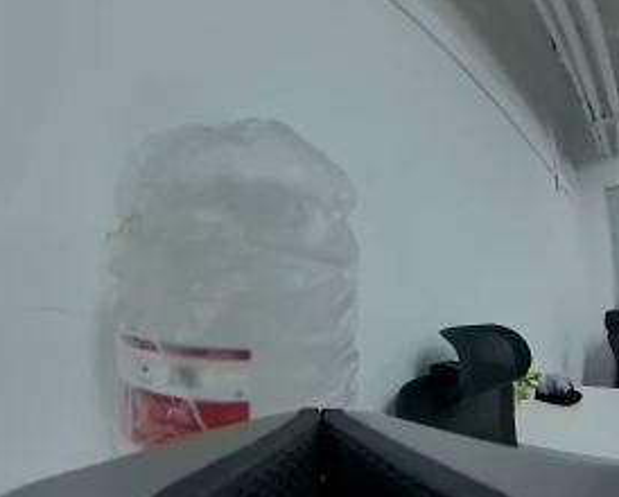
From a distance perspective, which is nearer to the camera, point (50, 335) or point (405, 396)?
point (50, 335)

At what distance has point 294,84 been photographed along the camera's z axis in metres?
0.64

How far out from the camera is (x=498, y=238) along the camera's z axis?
126.5cm

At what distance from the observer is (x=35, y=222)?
34.7cm

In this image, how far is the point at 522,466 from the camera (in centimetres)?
6.5

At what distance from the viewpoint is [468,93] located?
1225mm

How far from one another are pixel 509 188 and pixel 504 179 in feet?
0.18

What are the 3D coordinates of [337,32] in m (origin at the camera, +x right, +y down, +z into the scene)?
(0.068, -0.522, 0.739)

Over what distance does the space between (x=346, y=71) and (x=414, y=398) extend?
776 millimetres

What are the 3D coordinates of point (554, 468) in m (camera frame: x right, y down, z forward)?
(0.057, 0.052, 0.061)

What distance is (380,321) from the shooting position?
745 millimetres

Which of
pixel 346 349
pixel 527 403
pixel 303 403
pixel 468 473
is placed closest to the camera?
pixel 468 473

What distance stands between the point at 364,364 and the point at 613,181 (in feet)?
12.80

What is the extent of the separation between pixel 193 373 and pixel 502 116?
179.6 cm

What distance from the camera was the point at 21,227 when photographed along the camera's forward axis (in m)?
0.34

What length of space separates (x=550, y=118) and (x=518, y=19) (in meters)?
0.94

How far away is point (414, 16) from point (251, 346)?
119.9cm

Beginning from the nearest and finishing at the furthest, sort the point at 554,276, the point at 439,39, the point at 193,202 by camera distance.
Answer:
the point at 193,202, the point at 439,39, the point at 554,276

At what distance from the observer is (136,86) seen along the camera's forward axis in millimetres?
439

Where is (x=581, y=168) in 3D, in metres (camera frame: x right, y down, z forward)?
(2.957, -0.868, 3.067)

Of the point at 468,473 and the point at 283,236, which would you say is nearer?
the point at 468,473

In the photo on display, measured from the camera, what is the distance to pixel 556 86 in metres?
2.48
